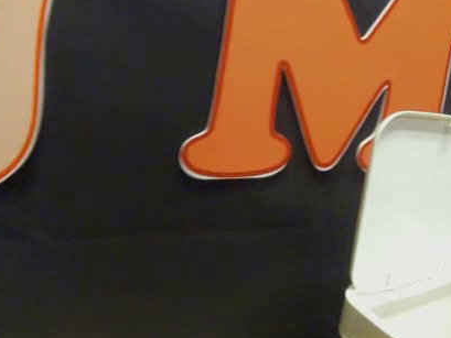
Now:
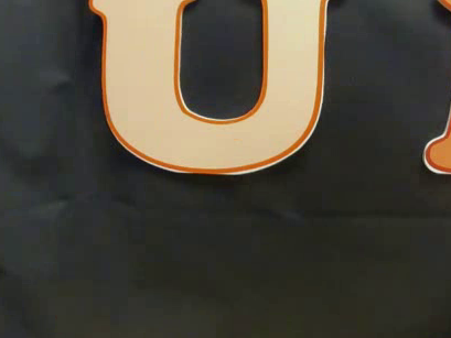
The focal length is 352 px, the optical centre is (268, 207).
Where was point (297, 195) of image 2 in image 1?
[34, 213]
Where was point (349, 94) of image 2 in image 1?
[76, 89]
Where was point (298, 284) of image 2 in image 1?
[66, 308]
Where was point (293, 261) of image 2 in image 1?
[52, 285]
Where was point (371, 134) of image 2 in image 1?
[106, 136]
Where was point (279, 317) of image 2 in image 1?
out of view
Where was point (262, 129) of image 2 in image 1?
out of view
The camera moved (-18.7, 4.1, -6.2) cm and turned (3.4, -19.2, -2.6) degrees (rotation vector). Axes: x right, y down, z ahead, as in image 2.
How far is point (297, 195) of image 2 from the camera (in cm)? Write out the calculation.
In image 1: (34, 213)
Lens distortion: too large to triangulate
Depth ~ 48.6 cm
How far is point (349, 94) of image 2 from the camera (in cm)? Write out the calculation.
In image 1: (76, 89)
Lens distortion: too large to triangulate
Depth ~ 43.2 cm
